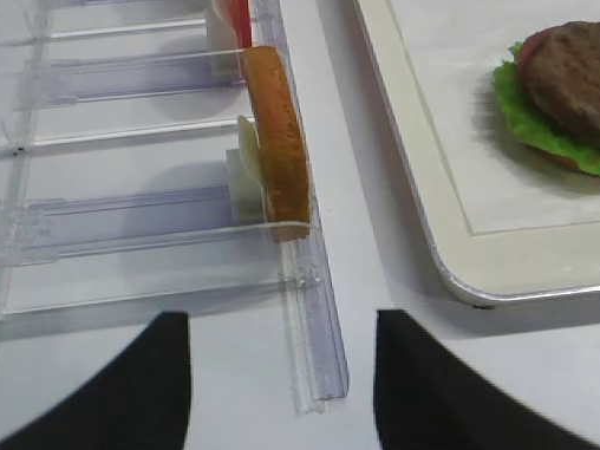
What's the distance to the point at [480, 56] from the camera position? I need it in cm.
41.1 cm

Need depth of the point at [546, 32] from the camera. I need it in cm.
36.8 cm

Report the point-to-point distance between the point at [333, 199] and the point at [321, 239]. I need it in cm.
2.9 cm

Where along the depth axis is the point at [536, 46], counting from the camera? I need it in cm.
35.9 cm

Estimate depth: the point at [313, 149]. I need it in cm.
36.6 cm

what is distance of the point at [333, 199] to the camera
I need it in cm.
34.5 cm

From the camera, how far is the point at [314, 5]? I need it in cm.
44.7 cm

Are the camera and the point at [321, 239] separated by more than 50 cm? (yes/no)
no

